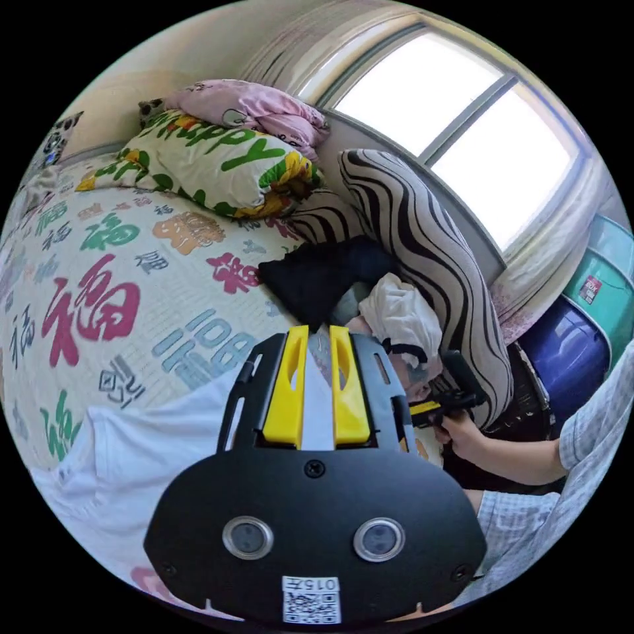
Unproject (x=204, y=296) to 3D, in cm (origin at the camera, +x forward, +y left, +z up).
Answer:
(37.0, 26.3, 6.2)

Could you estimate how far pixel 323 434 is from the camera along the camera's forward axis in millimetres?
324

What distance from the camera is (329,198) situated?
77.1 centimetres

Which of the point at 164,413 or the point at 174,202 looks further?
the point at 174,202

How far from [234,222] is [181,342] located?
1.732 ft

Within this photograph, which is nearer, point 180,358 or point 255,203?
point 180,358

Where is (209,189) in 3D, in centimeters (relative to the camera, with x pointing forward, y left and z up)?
(49.5, 40.6, 48.8)

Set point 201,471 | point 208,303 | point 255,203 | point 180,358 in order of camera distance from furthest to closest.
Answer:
point 255,203 → point 208,303 → point 180,358 → point 201,471

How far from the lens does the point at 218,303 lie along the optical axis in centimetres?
38.4

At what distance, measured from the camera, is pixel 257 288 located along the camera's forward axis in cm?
48.6

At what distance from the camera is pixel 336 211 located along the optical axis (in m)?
0.766

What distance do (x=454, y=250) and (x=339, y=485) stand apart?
27.49 inches

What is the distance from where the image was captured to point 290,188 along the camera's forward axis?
81.5 centimetres

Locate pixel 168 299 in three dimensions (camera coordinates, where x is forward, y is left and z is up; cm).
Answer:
(31.1, 31.9, 5.2)

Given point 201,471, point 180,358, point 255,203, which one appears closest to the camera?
point 201,471

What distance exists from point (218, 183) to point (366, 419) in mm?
778

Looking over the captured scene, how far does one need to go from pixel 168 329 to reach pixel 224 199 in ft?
1.680

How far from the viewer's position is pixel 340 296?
0.541 metres

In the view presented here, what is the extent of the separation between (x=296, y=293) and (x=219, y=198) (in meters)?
0.471

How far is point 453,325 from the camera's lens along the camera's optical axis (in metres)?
0.506

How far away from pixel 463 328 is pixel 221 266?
0.752 meters

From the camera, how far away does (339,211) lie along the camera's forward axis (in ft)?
2.505

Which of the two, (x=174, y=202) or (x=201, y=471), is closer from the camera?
(x=201, y=471)
